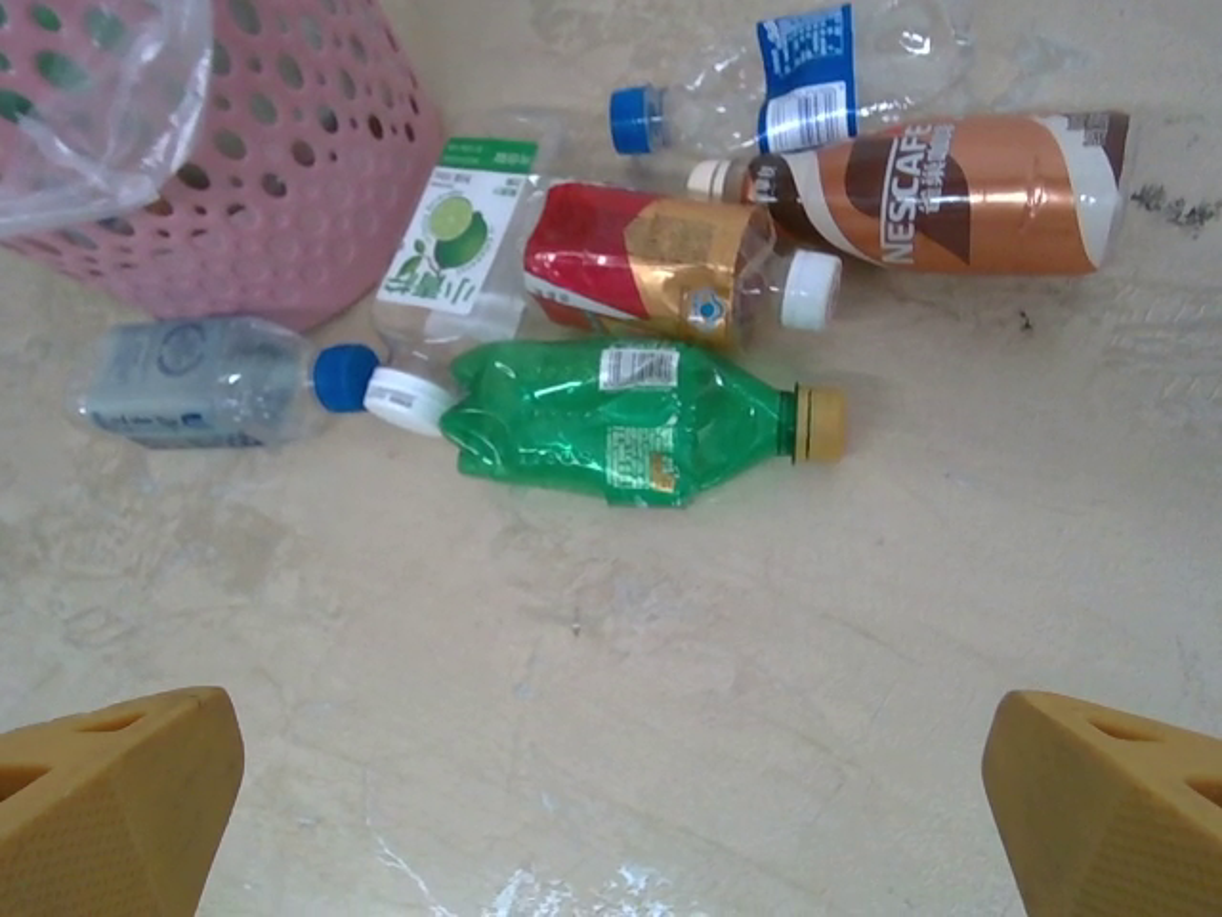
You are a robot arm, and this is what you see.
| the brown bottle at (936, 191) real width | 5.2 centimetres |
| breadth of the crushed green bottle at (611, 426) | 6.4 centimetres |
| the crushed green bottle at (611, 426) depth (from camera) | 30.1 centimetres |
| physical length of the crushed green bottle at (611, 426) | 15.5 centimetres |
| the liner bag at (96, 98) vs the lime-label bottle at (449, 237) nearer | The liner bag |
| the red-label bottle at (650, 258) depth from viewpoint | 29.3 centimetres |
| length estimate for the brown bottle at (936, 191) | 12.4 centimetres |
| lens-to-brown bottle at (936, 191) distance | 26.9 centimetres |
